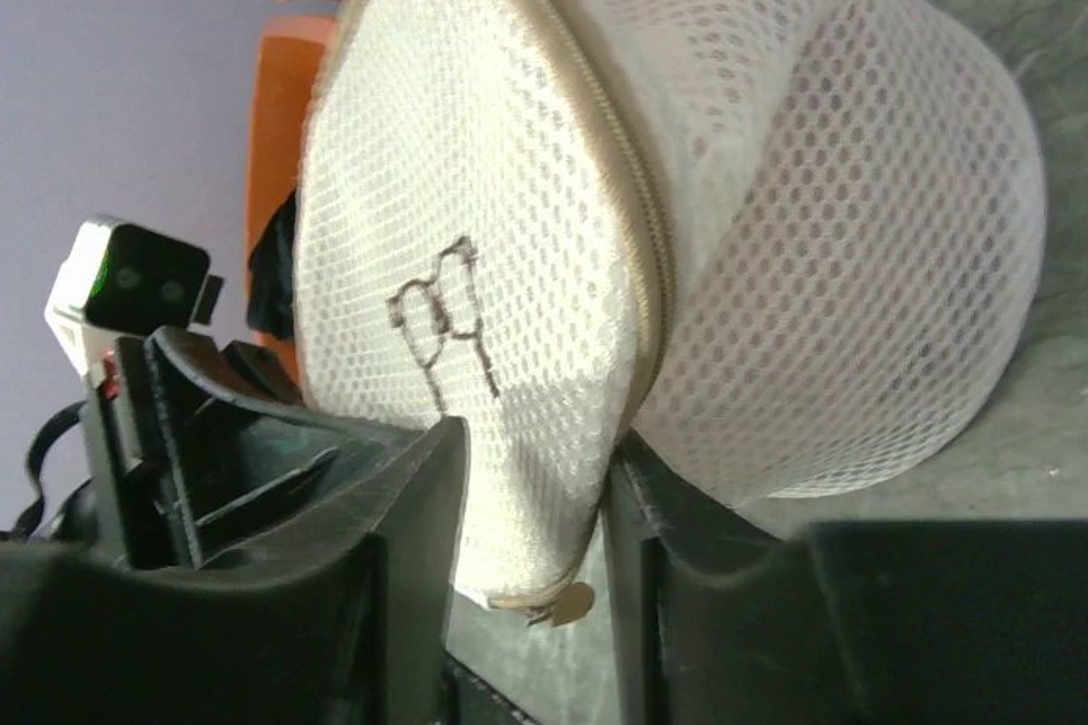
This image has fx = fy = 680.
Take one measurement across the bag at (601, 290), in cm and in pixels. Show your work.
Physical size ≈ 21.0 cm
Edge pixels: (295, 290), (1033, 290)
Apparent size = 1033 − 295 = 738 px
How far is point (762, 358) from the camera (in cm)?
13.3
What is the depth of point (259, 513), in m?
0.212
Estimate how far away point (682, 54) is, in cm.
11.1
